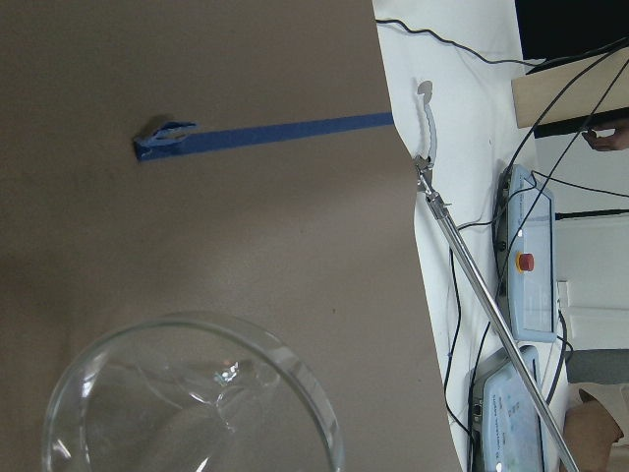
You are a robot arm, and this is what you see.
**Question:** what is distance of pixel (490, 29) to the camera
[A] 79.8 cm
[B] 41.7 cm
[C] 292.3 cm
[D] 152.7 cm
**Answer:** A

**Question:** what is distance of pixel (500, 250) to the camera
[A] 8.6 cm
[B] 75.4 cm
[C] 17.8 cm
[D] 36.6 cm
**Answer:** B

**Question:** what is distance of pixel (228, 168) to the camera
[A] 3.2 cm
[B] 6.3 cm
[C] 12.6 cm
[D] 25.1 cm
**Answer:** D

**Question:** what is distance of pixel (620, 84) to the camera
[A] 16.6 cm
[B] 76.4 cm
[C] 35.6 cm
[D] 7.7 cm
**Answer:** B

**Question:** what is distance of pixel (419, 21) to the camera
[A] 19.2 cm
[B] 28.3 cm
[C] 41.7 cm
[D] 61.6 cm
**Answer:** D

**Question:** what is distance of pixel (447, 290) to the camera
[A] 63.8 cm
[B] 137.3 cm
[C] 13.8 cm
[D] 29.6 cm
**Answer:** A

